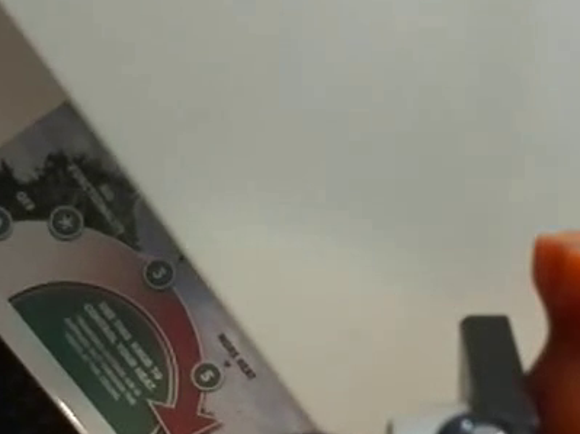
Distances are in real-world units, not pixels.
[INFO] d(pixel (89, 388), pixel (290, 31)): 23 centimeters.
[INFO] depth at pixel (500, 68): 21 centimeters.
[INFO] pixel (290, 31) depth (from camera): 21 centimeters.
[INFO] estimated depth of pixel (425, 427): 14 centimeters.
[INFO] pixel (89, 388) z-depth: 40 centimeters.
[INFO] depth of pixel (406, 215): 22 centimeters.
